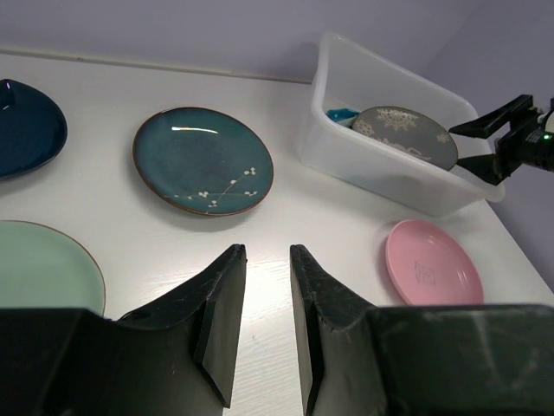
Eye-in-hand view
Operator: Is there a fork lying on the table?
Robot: No, there is no fork.
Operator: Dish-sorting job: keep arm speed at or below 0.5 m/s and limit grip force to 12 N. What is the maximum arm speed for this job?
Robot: 0.5 m/s
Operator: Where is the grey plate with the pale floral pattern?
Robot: It is inside the white plastic bin.
Operator: Compute the depth of the translucent white plastic bin seen at <381, 178> in camera coordinates.
Robot: 23.8 in
Operator: Tell me how far it is between the translucent white plastic bin seen at <381, 178> and the pale green round plate seen at <39, 264>.
Robot: 20.4 in
Operator: Which is the more distant of the surface at <93, 272> and the surface at <383, 155>?
Robot: the surface at <383, 155>
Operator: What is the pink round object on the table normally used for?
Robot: Serving or holding food
Operator: the pale green round plate seen at <39, 264> further than 28 in from cam
Answer yes or no.
Robot: no
